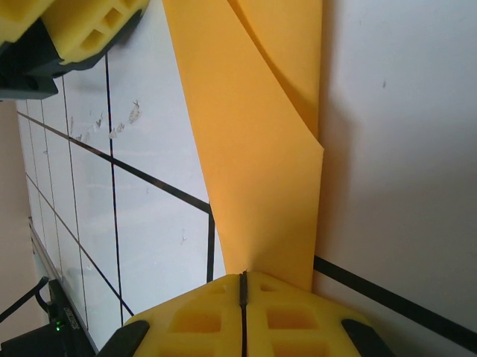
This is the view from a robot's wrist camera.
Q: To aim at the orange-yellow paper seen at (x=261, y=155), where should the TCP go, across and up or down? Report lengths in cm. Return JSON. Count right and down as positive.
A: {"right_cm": 0.4, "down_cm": -4.3}
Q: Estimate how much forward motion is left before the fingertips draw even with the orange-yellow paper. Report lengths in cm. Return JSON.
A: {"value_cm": 0.7}
